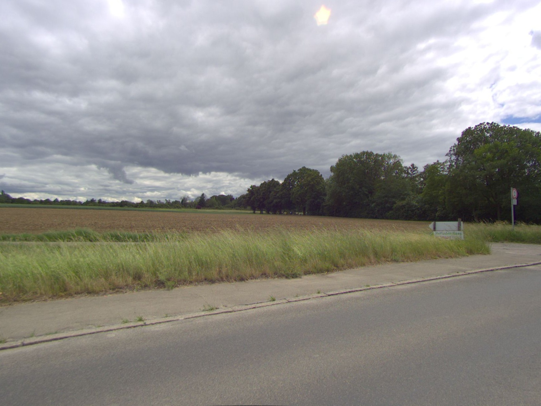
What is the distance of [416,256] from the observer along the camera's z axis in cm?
1077

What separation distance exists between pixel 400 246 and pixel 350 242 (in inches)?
83.5

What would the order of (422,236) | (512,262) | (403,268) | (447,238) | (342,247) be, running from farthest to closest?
(447,238)
(422,236)
(512,262)
(342,247)
(403,268)

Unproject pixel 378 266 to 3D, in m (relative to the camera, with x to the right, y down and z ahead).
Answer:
(2.88, 1.63, 9.09)

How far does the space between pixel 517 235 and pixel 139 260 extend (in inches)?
829

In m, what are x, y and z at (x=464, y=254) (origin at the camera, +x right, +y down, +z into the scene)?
(6.63, 1.69, 11.82)

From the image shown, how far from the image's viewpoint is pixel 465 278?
7.89 m

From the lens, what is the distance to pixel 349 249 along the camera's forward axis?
32.0ft

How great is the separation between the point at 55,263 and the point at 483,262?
11.2 m

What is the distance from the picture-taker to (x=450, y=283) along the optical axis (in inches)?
285

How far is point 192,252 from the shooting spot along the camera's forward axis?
737 centimetres

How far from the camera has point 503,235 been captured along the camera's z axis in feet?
64.6

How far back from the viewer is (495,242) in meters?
17.5

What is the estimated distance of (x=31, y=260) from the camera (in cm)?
584

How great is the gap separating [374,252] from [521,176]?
91.5 meters

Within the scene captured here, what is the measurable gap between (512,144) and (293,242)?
90.2m

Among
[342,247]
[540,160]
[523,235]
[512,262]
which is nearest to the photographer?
[342,247]

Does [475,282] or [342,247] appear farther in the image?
[342,247]

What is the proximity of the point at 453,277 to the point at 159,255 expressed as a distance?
6.64 meters

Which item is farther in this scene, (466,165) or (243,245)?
(466,165)

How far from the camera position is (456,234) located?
45.0ft

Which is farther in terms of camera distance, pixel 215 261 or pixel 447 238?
pixel 447 238

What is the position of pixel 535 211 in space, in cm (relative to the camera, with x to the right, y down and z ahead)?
(5814, 193, 7686)
